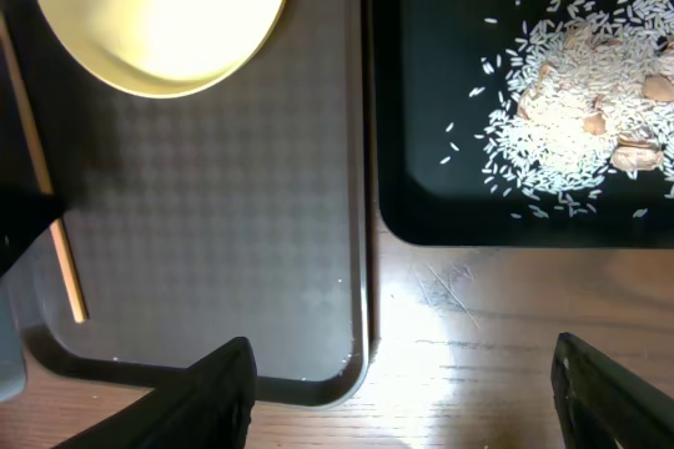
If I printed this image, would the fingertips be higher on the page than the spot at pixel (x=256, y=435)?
Yes.
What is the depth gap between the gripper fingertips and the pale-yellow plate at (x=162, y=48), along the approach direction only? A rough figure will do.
Looks like 23 centimetres.
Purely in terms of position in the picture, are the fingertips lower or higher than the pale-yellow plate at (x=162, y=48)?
The fingertips are lower in the picture.
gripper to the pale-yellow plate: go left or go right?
Left!
